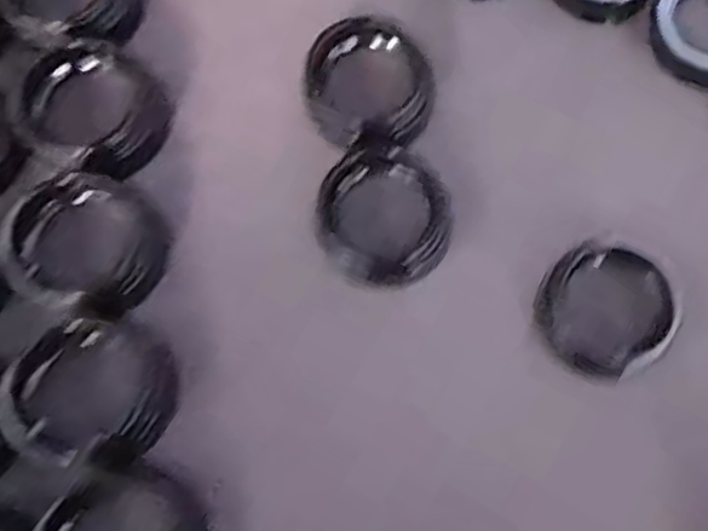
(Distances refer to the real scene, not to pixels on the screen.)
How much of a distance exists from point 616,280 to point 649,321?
0.025m

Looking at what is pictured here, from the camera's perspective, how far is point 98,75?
0.424 m

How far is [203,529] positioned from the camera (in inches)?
15.06

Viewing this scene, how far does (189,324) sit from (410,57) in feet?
0.567

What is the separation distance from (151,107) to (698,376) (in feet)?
1.012

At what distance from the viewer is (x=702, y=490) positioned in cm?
36.3

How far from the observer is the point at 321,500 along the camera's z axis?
0.403 metres

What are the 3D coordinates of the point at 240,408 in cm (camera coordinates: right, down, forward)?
(-5.1, 6.7, 40.8)

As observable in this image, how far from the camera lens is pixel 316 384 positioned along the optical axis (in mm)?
411

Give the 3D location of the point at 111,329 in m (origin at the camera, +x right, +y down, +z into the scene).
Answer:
(-0.107, 0.027, 0.397)

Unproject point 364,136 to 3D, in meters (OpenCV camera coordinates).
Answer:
(0.007, -0.068, 0.417)

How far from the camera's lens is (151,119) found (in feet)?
1.417

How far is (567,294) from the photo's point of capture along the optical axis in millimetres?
372

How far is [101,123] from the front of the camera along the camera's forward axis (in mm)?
427

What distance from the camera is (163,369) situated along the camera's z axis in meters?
0.404

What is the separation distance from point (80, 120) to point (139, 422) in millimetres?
153
